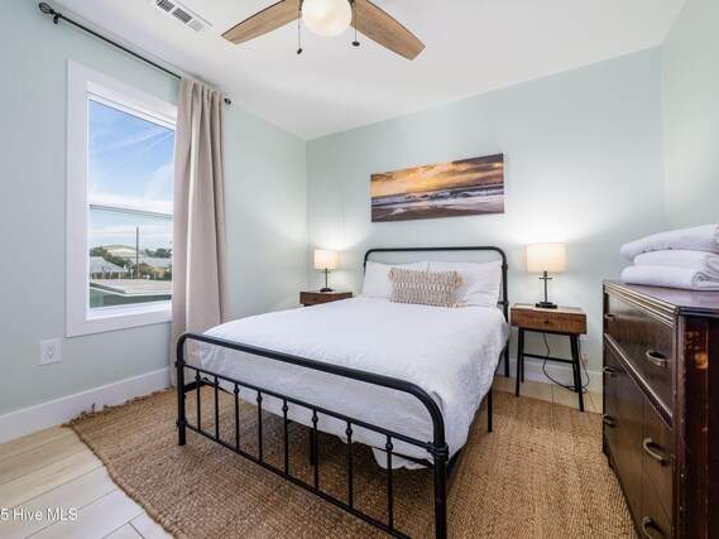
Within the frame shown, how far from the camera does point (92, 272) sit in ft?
7.39

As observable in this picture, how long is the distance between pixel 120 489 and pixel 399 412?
1.38 meters

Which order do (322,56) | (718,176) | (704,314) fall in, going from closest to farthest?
1. (704,314)
2. (718,176)
3. (322,56)

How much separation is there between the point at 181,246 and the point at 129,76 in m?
1.30

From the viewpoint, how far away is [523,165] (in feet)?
8.68

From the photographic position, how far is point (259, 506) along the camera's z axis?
4.18 ft

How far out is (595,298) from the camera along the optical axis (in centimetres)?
238

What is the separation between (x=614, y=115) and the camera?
2.32 metres

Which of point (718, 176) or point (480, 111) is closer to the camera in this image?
point (718, 176)

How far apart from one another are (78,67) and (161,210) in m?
1.03

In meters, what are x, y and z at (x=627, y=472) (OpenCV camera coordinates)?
(1.00, 0.76, 1.10)

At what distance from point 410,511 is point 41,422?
88.3 inches

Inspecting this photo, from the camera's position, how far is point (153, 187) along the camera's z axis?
261cm

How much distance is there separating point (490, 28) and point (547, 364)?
2609 millimetres

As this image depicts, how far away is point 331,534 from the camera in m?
1.14

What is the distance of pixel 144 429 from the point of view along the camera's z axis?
1.88 m

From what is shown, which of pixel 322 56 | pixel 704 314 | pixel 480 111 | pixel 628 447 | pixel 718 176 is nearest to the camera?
pixel 704 314

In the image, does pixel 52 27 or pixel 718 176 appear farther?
pixel 52 27

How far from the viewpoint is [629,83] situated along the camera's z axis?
2.27 m

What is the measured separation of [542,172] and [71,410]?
3.92 m

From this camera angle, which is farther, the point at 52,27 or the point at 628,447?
the point at 52,27

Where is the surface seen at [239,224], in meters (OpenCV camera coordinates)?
(-1.22, -0.47, 3.11)

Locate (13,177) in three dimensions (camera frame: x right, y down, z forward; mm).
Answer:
(-2004, -536, 1800)
